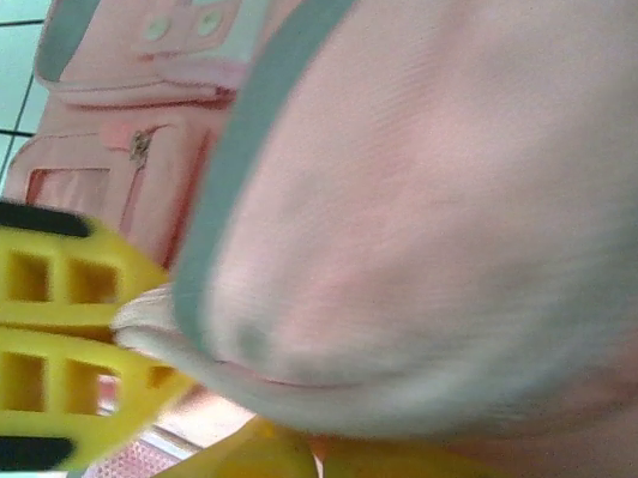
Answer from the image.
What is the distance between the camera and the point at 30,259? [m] about 0.095 m
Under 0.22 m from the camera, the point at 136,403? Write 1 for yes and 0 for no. 1
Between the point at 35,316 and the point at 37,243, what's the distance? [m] about 0.016 m
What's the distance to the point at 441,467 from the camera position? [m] about 0.066 m
